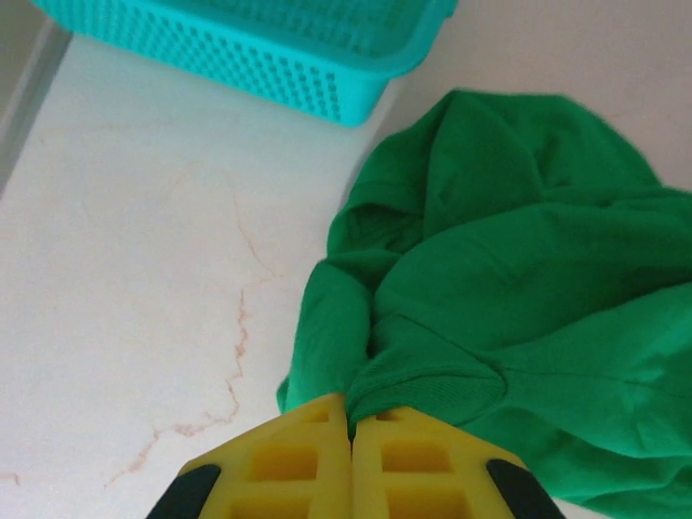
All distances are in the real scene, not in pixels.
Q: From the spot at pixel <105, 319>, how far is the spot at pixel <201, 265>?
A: Measured point to point, the spot at pixel <105, 319> and the spot at pixel <201, 265> are 72 millimetres apart.
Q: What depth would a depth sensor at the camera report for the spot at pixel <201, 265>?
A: Measured from the camera, the spot at pixel <201, 265> is 298 millimetres away.
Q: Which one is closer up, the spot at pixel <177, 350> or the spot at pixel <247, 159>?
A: In the depth comparison of the spot at pixel <177, 350> and the spot at pixel <247, 159>, the closer one is the spot at pixel <177, 350>.
